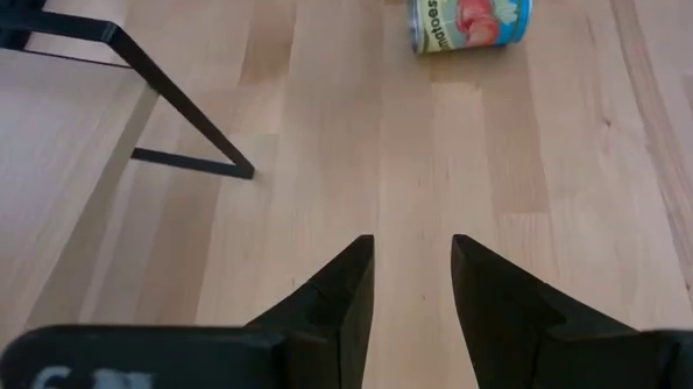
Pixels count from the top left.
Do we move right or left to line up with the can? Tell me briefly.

My answer: right.

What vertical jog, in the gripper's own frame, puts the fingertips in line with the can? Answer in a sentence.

It's 8.8 cm up.

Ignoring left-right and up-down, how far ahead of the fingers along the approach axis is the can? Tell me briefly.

Around 25.6 cm to go.

